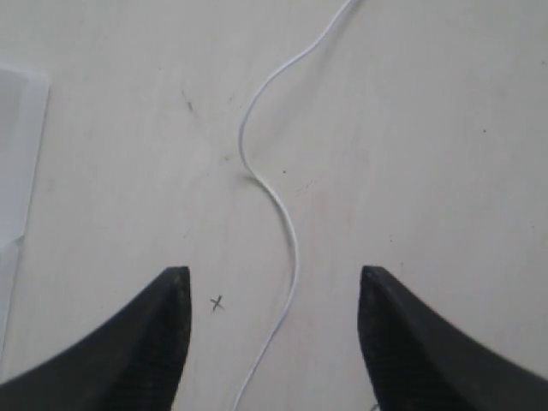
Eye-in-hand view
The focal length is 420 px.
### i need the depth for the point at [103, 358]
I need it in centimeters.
7.2cm

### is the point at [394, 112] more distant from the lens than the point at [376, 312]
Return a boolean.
true

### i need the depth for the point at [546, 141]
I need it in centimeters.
21.2cm

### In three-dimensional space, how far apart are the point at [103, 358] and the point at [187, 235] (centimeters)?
16.0cm

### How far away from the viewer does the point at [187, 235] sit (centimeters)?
23.1cm

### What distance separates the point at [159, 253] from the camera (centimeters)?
23.4cm

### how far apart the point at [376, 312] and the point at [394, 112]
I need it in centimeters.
13.4cm

